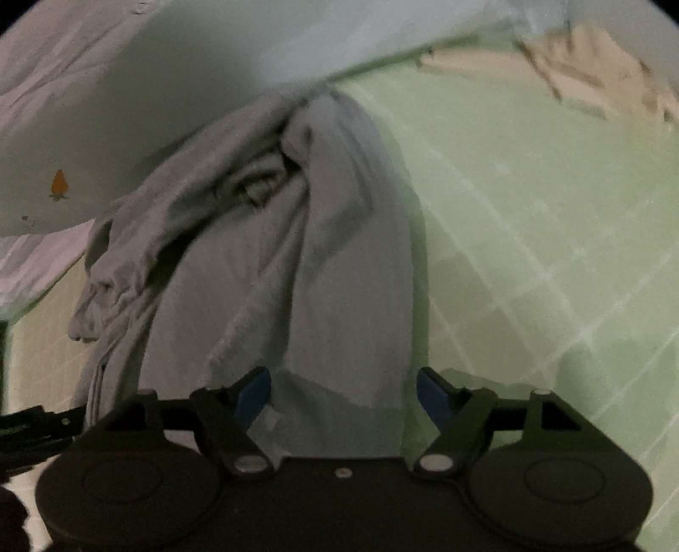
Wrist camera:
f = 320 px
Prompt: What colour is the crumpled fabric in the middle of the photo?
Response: The crumpled fabric is grey.

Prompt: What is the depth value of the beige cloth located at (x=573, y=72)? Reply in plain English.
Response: Looks like 251 mm.

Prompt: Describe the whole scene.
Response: A crumpled piece of fabric lies on a surface with a pattern of pale crossing lines, with more pale fabric across the top left and a tan item at the top right. Dark gripper parts fill the bottom edge of the view.

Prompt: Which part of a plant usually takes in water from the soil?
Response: A plant usually takes in water from the soil through its roots.

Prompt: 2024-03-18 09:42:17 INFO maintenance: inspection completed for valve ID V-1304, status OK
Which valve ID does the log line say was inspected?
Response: The log line gives the valve ID as V-1304.

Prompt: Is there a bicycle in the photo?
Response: No, there isn't.

